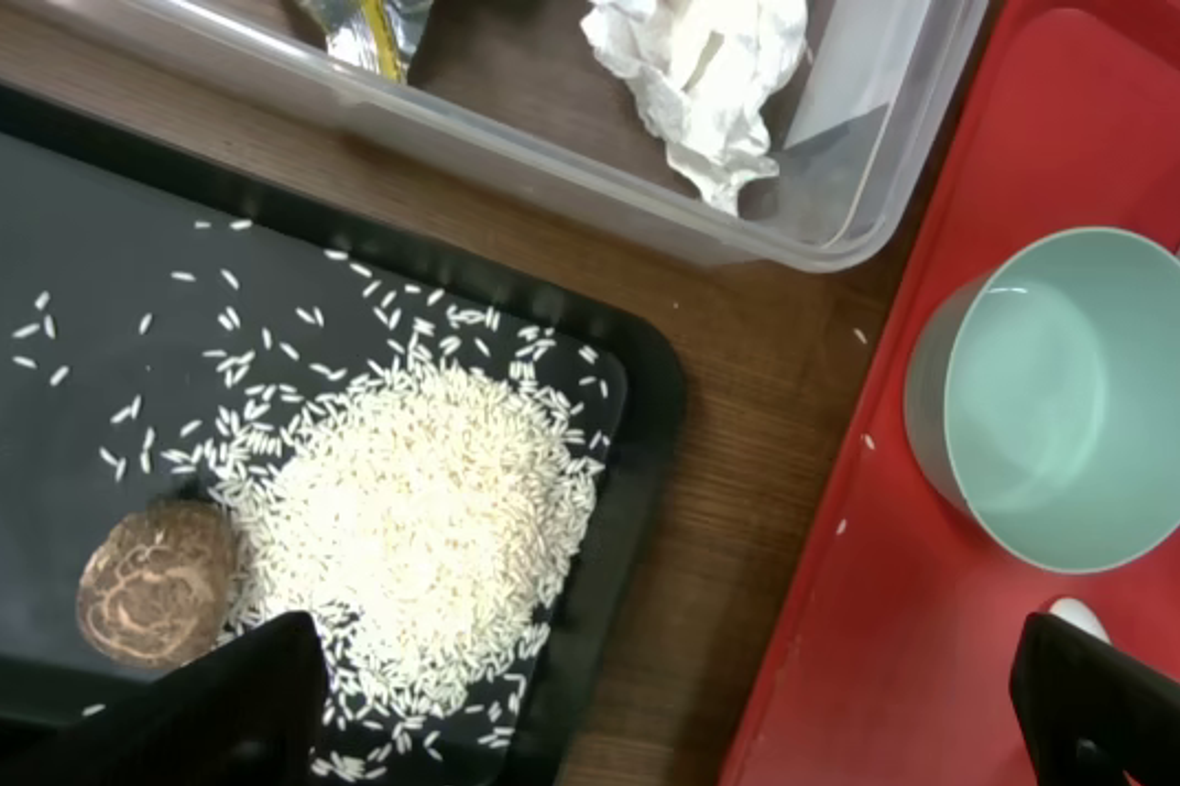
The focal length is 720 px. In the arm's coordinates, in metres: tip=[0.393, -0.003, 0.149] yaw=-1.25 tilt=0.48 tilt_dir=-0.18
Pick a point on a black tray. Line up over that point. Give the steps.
Black tray: pixel (40, 681)
Spot straight below the gripper: (563, 477)
Error right in the image ≈ -0.156 m
Error up in the image ≈ -0.059 m
Image right, in the arm's axes = (cos(yaw), sin(yaw)) = (cos(-1.25), sin(-1.25)) = (0.315, -0.949)
Image up, in the arm's axes = (-sin(yaw), cos(yaw)) = (0.949, 0.315)
Move = error right × image right + error up × image up = -0.156 × (0.315, -0.949) + (-0.059) × (0.949, 0.315) = (-0.105, 0.129) m
Goal = tip + move = (0.393, -0.003) + (-0.105, 0.129) = (0.288, 0.126) m
Distance to move = √((-0.105)² + 0.129²) = 0.166 m
Lined up to begin with (within 0.02 m)? 0.166 ≥ 0.02, so no
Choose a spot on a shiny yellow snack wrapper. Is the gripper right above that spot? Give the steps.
Shiny yellow snack wrapper: pixel (377, 45)
Spot straight below the gripper: (563, 477)
Error right in the image ≈ -0.058 m
Error up in the image ≈ 0.133 m
Image right, in the arm's axes = (cos(yaw), sin(yaw)) = (cos(-1.25), sin(-1.25)) = (0.315, -0.949)
Image up, in the arm's axes = (-sin(yaw), cos(yaw)) = (0.949, 0.315)
Move = error right × image right + error up × image up = -0.058 × (0.315, -0.949) + 0.133 × (0.949, 0.315) = (0.108, 0.097) m
Goal = tip + move = (0.393, -0.003) + (0.108, 0.097) = (0.501, 0.094) m
Distance to move = √(0.108² + 0.097²) = 0.145 m
Lined up (within 0.02 m)? 0.145 ≥ 0.02, so no
